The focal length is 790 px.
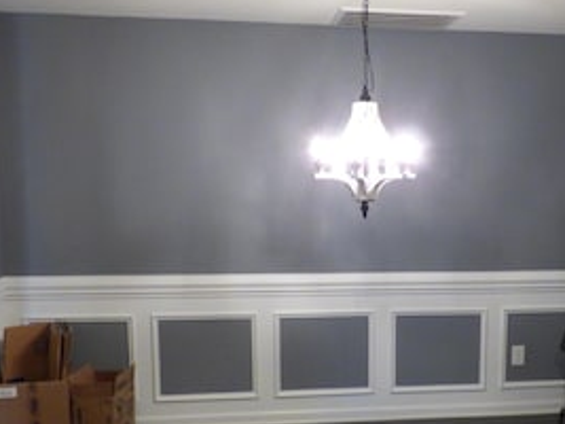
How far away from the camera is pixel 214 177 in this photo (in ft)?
16.1

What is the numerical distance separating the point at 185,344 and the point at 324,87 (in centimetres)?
178

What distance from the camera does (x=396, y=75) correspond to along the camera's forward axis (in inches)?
195

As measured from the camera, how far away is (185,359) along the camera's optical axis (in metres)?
4.86

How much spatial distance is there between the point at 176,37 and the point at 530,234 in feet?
8.24

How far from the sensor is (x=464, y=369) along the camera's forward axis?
4.96m

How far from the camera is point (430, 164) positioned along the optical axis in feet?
16.3

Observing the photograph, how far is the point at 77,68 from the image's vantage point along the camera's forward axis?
4829 millimetres

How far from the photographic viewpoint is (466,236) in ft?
16.4

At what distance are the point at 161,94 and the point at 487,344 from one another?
256cm

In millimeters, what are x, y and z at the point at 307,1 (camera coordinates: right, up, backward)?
(147, 1091, -4265)

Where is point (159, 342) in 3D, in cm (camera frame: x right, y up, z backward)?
(-74, -80, -485)

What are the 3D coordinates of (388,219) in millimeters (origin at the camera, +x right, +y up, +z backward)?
(676, -51, -4965)

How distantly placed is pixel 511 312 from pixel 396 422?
3.40 ft

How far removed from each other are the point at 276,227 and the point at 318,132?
0.64 m

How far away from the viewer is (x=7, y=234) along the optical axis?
4799mm

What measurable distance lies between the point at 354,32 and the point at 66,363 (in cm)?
259

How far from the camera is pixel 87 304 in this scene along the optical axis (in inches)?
190
